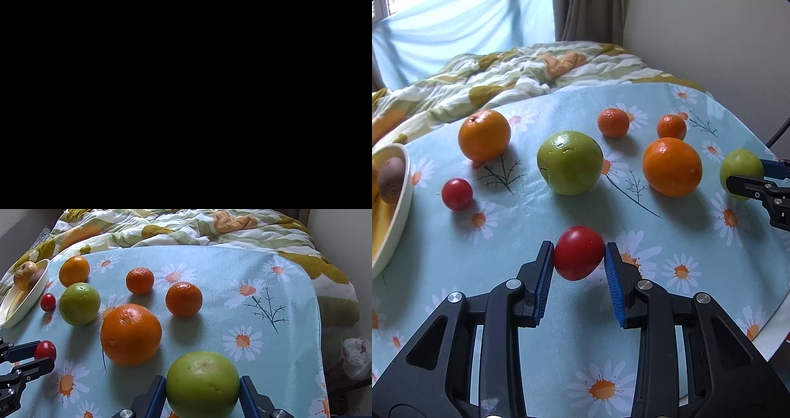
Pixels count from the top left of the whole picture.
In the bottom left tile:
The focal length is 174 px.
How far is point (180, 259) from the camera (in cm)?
24.7
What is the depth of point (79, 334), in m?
0.183
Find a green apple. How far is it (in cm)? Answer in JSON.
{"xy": [202, 394], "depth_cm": 9.8}
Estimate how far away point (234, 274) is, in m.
0.223
